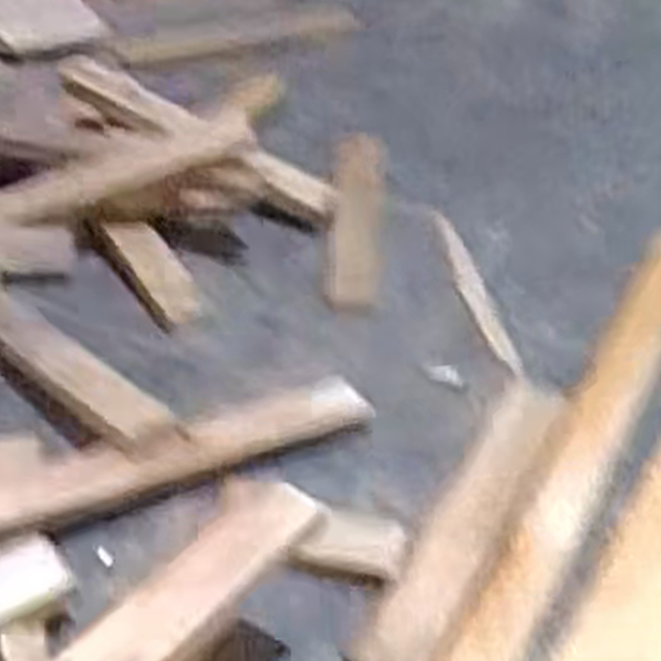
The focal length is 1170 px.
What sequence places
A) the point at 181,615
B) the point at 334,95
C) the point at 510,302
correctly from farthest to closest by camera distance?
the point at 334,95 > the point at 510,302 > the point at 181,615

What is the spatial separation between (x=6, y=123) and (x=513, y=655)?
2.365 feet

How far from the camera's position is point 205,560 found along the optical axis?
0.575m

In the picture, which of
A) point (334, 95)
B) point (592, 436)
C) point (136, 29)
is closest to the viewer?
point (592, 436)

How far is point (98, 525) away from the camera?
74.0cm

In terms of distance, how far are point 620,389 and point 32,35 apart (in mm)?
794

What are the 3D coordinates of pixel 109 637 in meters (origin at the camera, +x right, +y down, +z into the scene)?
(-0.101, 0.141, 0.527)

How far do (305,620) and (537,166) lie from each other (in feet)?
1.912

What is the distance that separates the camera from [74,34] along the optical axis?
4.374 ft

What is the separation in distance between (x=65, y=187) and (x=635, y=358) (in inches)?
18.88

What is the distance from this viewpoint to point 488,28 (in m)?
1.444

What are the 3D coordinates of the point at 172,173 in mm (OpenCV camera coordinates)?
(-131, -130, 966)

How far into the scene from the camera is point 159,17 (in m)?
1.438

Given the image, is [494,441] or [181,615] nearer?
[181,615]

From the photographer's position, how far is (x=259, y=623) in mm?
694

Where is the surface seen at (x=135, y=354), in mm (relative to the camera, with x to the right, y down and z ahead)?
(-153, 19, 909)

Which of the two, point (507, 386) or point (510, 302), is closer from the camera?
point (507, 386)

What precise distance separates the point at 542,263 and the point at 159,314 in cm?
33.6

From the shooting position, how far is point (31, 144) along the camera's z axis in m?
1.059

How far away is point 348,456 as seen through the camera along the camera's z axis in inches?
32.08

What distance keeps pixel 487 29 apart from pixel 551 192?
1.359ft

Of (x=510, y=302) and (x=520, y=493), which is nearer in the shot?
(x=520, y=493)

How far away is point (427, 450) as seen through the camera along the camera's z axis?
32.17 inches
